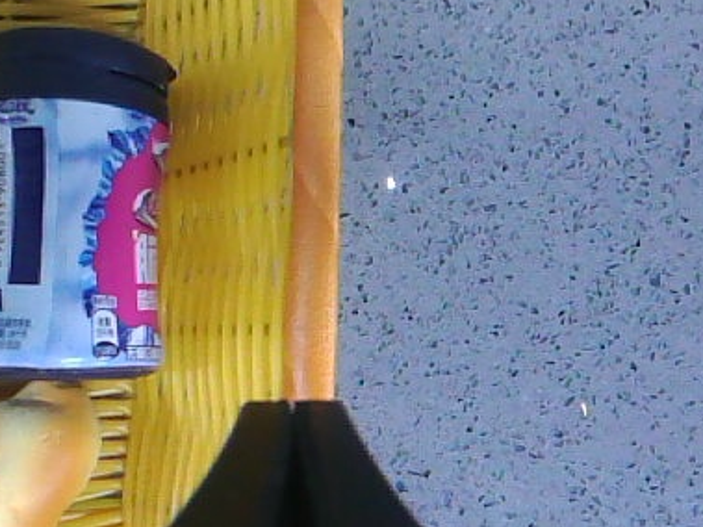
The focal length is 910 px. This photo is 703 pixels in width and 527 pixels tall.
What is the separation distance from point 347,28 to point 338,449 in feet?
0.662

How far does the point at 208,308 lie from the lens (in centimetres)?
21.9

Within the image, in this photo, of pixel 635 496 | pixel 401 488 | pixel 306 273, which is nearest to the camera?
pixel 306 273

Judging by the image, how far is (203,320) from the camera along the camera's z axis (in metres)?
0.220

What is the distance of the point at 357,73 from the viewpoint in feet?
0.914

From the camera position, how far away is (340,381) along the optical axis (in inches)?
10.65

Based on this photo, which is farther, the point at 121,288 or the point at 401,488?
the point at 401,488

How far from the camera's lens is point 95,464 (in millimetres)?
224

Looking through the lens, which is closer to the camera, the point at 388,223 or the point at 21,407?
the point at 21,407

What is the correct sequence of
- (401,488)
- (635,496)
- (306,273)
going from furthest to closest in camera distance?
(635,496) → (401,488) → (306,273)

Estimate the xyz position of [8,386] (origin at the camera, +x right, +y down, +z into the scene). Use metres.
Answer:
(-0.088, 0.031, 0.229)

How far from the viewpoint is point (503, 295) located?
11.30 inches

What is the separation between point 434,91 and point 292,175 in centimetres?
9.7

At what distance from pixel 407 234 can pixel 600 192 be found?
0.219ft

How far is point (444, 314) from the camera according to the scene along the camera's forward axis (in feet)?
0.922

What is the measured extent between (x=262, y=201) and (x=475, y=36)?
11.7 cm

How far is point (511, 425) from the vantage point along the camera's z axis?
0.285m

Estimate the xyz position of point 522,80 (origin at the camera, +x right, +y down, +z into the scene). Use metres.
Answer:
(0.054, -0.058, 0.295)

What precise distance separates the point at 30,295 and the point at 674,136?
213 mm

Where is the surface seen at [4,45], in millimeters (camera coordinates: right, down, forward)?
(-80, -50, 206)

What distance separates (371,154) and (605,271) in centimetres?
8.5

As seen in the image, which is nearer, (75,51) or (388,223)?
(75,51)

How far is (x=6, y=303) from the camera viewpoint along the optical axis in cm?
19.6
